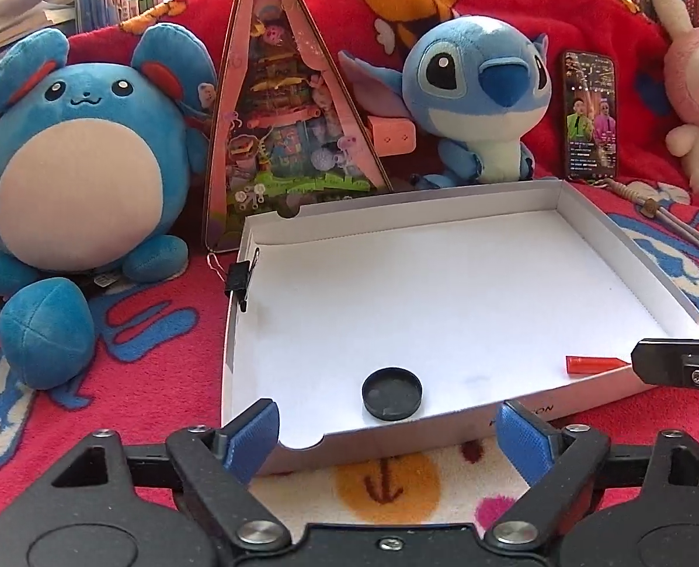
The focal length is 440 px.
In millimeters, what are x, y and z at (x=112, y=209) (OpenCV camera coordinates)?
(-185, -58, 300)

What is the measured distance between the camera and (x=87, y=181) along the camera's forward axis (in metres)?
0.279

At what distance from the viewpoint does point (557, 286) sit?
1.002ft

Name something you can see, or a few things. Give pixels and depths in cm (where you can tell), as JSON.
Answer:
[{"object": "red pen cap", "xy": [595, 364]}, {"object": "lit phone", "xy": [590, 116], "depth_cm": 43.9}, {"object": "round blue mouse", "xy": [78, 166], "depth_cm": 27.2}, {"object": "blue Stitch", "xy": [481, 90], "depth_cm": 32.7}, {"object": "black round cap", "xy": [392, 392], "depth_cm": 23.8}, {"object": "triangular pink toy box", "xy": [282, 125], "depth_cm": 35.0}]

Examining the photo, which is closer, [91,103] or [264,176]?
[91,103]

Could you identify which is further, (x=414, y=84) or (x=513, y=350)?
(x=414, y=84)

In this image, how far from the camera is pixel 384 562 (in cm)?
5.3

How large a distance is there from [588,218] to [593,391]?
0.199m

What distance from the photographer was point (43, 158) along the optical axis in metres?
0.257

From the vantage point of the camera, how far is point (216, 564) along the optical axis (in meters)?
0.051

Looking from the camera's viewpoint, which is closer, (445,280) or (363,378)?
(363,378)

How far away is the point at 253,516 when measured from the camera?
0.208ft

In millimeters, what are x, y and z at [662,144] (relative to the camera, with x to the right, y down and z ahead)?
(413, -193, 452)

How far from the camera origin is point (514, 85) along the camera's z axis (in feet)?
1.057

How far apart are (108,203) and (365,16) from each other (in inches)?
11.98

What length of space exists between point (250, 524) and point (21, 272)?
13.81 inches

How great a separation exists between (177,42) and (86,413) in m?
0.289

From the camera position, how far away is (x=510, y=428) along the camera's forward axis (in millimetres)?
119
